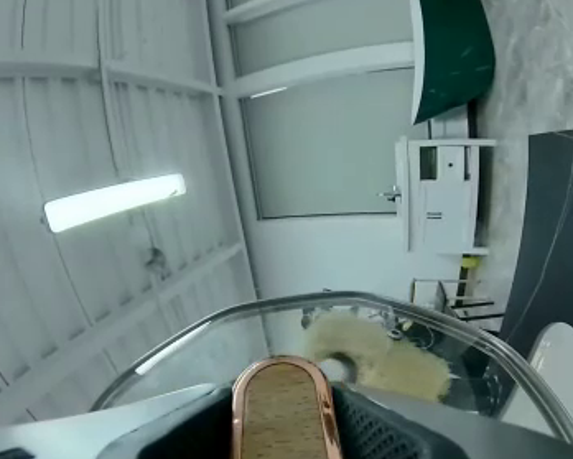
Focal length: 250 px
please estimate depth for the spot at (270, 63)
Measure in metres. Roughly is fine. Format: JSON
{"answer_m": 2.7}
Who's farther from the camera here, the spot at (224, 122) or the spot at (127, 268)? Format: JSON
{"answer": "spot at (224, 122)"}
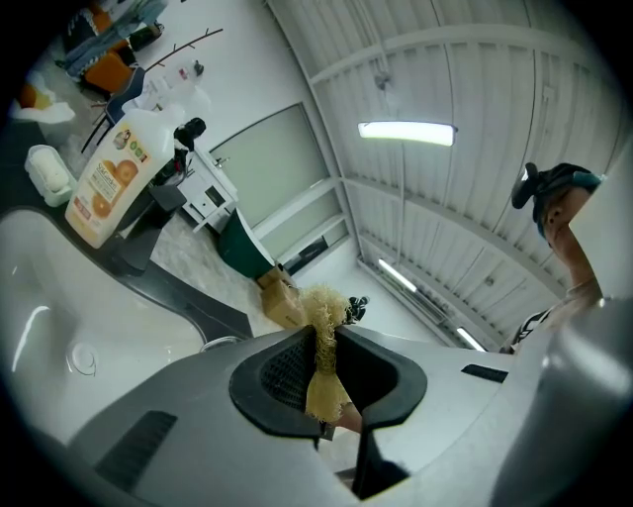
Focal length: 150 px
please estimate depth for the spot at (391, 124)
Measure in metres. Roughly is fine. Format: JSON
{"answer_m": 1.2}
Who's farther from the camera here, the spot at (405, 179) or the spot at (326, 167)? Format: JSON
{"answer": "spot at (326, 167)"}
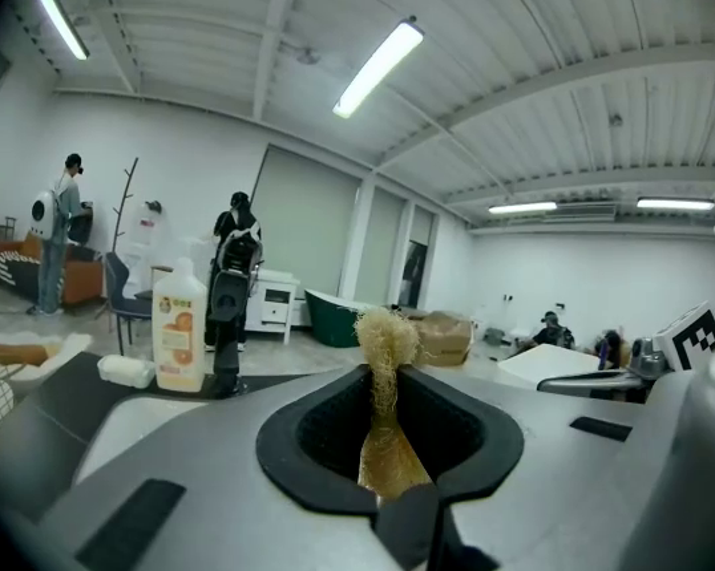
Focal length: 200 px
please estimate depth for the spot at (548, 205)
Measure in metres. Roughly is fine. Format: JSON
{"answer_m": 2.2}
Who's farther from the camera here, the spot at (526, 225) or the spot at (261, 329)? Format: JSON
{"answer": "spot at (526, 225)"}
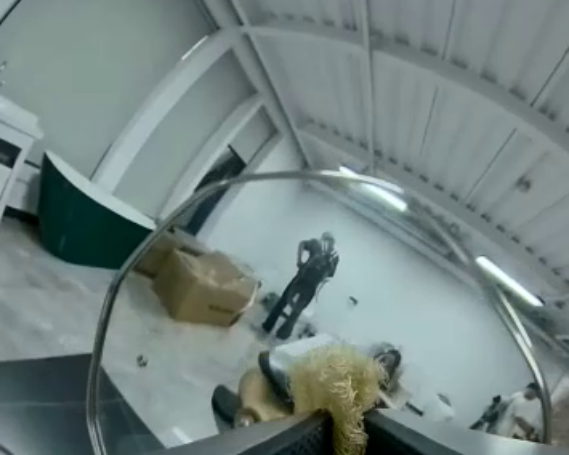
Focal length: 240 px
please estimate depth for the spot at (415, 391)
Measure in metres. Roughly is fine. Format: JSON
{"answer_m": 3.1}
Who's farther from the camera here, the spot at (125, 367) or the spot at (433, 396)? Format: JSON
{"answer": "spot at (433, 396)"}
